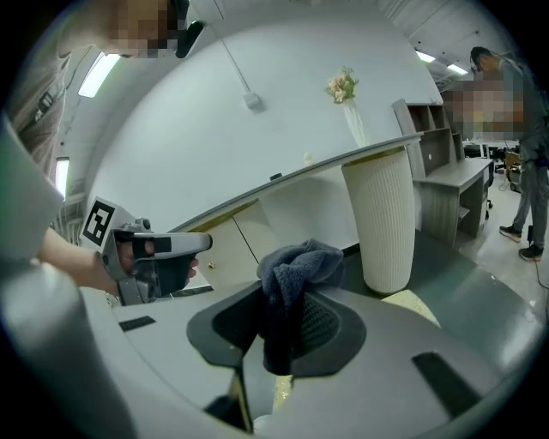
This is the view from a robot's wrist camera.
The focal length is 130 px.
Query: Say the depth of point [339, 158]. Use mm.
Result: 304
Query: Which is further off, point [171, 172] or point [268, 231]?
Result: point [171, 172]
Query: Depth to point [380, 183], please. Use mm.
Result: 383
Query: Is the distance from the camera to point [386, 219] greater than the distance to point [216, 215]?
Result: Yes.
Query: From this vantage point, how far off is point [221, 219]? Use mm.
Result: 402
